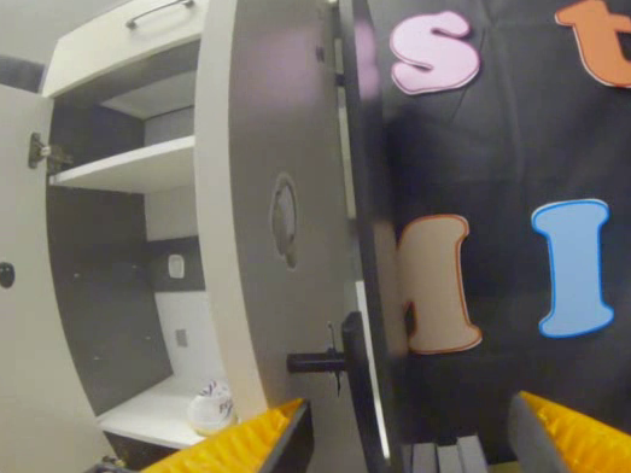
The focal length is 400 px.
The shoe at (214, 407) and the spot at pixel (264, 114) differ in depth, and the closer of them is the spot at pixel (264, 114).
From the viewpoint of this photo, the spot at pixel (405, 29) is 0.769 m away.
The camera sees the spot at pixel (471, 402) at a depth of 0.724 m.
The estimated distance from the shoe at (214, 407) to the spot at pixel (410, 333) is 0.424 m.
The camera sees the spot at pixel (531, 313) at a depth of 0.670 m.
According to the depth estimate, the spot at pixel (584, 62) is 0.601 m from the camera.
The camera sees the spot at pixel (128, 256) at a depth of 0.753 m.
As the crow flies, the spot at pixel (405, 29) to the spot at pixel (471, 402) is 0.980 m.
